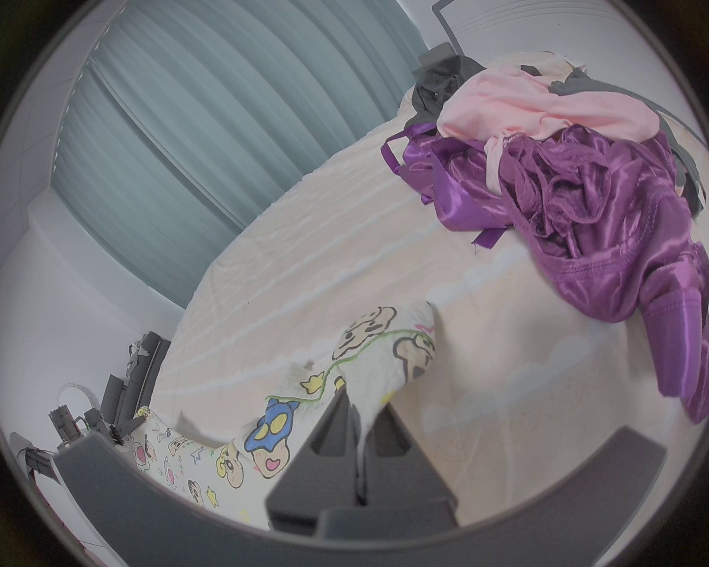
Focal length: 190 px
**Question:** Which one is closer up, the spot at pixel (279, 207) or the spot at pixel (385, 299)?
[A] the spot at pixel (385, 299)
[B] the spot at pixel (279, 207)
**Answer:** A

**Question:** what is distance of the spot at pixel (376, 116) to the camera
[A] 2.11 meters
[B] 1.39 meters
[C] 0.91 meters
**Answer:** C

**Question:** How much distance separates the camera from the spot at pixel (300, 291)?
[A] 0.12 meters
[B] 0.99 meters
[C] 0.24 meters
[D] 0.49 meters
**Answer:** C

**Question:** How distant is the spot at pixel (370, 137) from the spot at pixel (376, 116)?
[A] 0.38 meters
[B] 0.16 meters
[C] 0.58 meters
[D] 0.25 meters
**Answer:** C

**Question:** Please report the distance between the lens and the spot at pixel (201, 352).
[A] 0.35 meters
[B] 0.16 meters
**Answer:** A

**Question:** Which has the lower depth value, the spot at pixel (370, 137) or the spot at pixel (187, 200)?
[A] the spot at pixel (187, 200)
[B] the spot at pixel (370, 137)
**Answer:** B

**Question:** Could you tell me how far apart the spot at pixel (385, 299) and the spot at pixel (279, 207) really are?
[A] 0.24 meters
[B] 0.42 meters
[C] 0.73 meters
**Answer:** C

